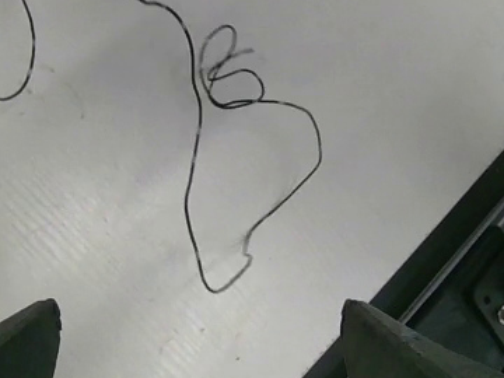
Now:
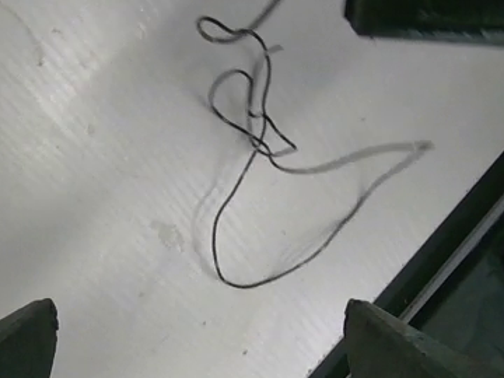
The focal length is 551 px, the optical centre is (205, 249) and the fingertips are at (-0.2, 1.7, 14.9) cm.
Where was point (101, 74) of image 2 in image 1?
[126, 123]
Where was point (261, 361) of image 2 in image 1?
[252, 368]
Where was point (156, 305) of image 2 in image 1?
[163, 310]
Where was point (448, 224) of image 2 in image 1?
[413, 265]
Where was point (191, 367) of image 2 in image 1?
[191, 368]
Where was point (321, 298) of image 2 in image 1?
[302, 315]
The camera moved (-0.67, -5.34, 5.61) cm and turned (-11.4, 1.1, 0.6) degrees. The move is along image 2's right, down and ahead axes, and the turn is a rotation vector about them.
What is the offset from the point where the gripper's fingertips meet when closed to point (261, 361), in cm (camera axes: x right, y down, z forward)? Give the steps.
Same point in image 1: (252, 368)
Lens distortion: small
With the camera's turn undone = (252, 368) rotated by (11.4, -1.1, -0.6) degrees = (241, 256)
Shift in y = 256 - 361 = -105 px
Pixels from centre = 256 - 249 = 7 px
Depth = (focal length * move down - pixels from centre * move ahead) / shift = (551 * (-5.34) - 7 * 5.61) / (-105) = (-2942.34 - 39.27) / (-105) = -2981.61 / (-105) = 28.4 cm
Right of the camera = (x - centre x) * depth / focal length = (261 - 205) * 28.4 / 551 = 2.9 cm
Down from the camera = (y - centre y) * depth / focal length = (361 - 249) * 28.4 / 551 = 5.8 cm
From the fingertips = (right, down, depth) - fingertips = (2.9, 5.8, 28.4) - (-0.2, 1.7, 14.9) = (3.1, 4.1, 13.5) cm
Between the fingers? no
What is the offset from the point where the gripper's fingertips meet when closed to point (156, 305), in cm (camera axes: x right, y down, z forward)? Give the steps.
Same point in image 1: (163, 310)
Lens distortion: small
With the camera's turn undone = (163, 310) rotated by (11.4, -1.1, -0.6) degrees = (152, 200)
Shift in y = 200 - 305 = -105 px
Pixels from centre = 200 - 249 = -49 px
Depth = (focal length * move down - pixels from centre * move ahead) / shift = (551 * (-5.34) - (-49) * 5.61) / (-105) = (-2942.34 - (-274.89)) / (-105) = -2667.45 / (-105) = 25.4 cm
Right of the camera = (x - centre x) * depth / focal length = (156 - 205) * 25.4 / 551 = -2.3 cm
Down from the camera = (y - centre y) * depth / focal length = (305 - 249) * 25.4 / 551 = 2.6 cm
From the fingertips = (right, down, depth) - fingertips = (-2.3, 2.6, 25.4) - (-0.2, 1.7, 14.9) = (-2.1, 0.9, 10.5) cm
Between the fingers? no
